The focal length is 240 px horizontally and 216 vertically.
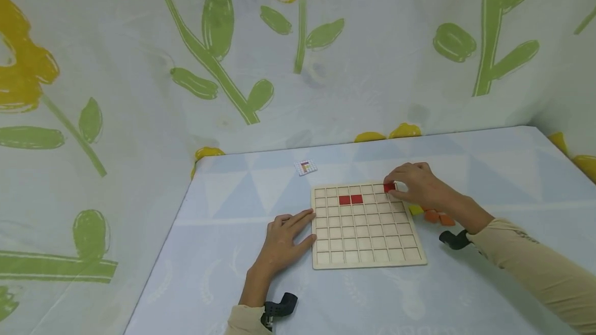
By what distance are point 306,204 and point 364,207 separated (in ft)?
0.462

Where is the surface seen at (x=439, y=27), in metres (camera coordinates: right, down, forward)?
(0.288, -0.317, 0.475)

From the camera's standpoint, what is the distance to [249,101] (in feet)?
2.063

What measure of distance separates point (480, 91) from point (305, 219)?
561mm

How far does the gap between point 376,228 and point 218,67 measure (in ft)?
1.798

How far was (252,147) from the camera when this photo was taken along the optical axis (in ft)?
2.468

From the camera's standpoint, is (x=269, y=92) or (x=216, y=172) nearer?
(x=269, y=92)

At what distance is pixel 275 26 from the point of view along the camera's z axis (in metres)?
0.491

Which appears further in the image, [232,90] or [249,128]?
[249,128]

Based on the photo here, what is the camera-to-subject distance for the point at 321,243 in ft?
1.705

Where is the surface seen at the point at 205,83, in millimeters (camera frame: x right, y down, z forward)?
(-230, -232, 592)

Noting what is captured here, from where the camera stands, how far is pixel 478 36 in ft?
1.595

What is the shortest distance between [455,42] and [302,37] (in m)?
0.329

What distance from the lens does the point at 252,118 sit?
0.670 metres

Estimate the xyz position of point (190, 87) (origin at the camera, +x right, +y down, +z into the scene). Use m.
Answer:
(-0.270, -0.223, 0.599)

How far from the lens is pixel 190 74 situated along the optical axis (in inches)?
22.56

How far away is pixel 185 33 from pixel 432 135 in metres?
0.668

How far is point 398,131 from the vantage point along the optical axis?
0.683 metres

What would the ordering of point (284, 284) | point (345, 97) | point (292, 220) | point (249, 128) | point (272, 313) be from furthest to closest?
point (249, 128) → point (345, 97) → point (292, 220) → point (284, 284) → point (272, 313)

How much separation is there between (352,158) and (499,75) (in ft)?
1.340

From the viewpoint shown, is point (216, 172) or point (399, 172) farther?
point (216, 172)

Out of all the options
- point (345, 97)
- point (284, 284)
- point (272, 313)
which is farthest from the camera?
point (345, 97)

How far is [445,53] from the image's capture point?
1.693ft
